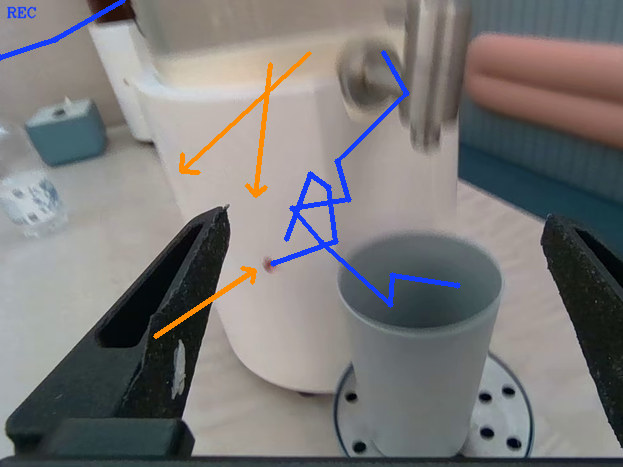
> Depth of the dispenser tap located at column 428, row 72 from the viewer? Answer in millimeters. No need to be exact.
roughly 171 millimetres
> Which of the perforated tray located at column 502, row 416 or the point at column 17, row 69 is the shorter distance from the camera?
the perforated tray located at column 502, row 416
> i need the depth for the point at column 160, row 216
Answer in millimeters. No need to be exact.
roughly 633 millimetres
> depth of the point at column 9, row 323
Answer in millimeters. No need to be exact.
roughly 474 millimetres
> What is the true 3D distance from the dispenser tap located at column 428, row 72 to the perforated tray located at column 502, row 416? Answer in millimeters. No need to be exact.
roughly 199 millimetres
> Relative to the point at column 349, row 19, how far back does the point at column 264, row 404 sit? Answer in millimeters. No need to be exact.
roughly 119 millimetres
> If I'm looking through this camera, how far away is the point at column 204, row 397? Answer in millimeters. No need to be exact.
roughly 345 millimetres
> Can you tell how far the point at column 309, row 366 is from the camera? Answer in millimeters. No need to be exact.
roughly 301 millimetres
